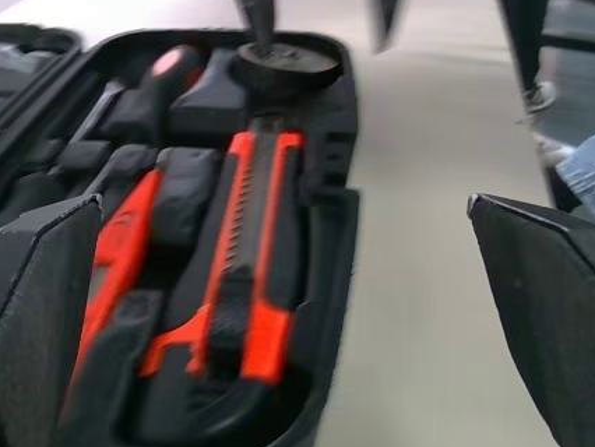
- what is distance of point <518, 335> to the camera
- ~9.1 cm
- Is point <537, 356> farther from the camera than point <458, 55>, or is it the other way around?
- Point <458, 55>
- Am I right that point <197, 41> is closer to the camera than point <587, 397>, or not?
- No
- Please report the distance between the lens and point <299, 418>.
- ~13.1 cm
